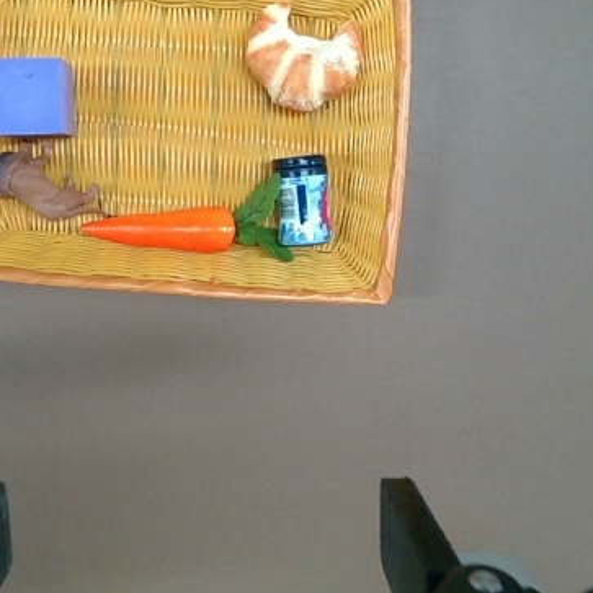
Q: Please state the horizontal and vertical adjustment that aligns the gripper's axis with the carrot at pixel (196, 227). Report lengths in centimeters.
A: Left by 2.3 centimeters, then up by 4.1 centimeters
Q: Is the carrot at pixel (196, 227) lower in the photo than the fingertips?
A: Nope
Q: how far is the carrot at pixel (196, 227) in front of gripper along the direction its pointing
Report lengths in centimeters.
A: 41.1 centimeters
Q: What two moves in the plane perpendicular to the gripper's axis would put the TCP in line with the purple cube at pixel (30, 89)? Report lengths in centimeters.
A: Left by 15.8 centimeters, then up by 15.8 centimeters
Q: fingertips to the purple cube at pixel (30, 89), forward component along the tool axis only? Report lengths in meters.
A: 0.378 meters
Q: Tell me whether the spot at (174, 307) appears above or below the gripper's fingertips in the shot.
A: Above
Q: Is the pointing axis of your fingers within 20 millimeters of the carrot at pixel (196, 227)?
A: Nope
